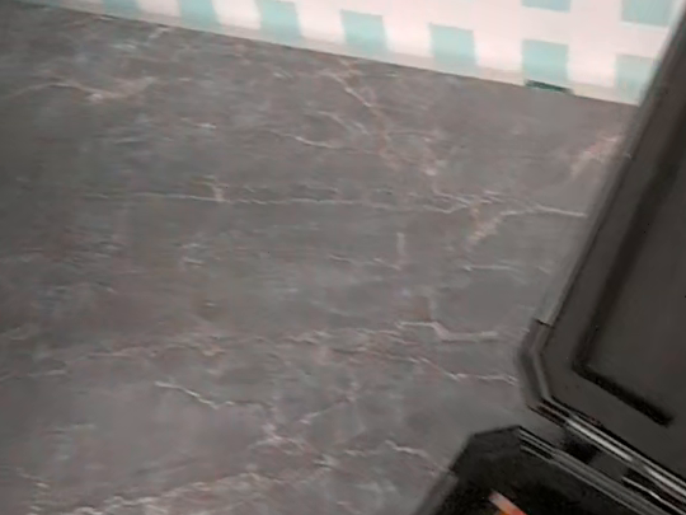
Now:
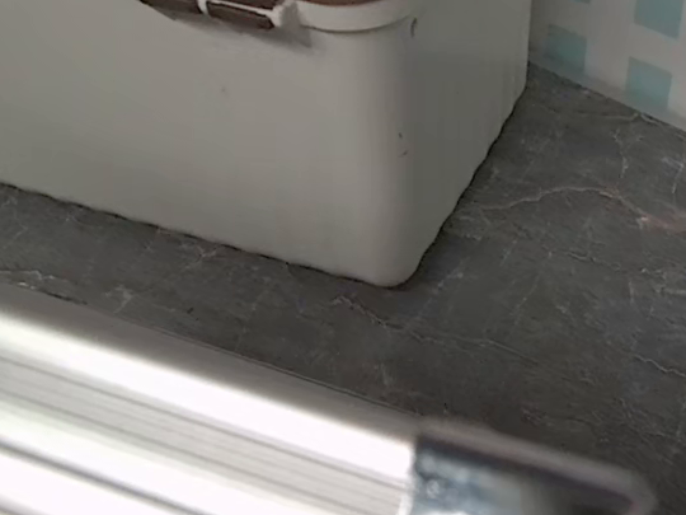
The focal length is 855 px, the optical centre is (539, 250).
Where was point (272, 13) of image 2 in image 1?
out of view
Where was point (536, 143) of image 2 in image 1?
out of view
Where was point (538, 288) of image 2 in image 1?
out of view
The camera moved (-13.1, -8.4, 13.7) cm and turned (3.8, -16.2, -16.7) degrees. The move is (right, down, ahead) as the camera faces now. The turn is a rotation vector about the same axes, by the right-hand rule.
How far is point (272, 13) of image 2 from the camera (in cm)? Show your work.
Match in image 1: out of view, so can't triangulate
Depth: about 27.4 cm
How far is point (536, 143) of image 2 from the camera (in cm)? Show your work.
Match in image 1: out of view, so can't triangulate
Depth: about 45.2 cm
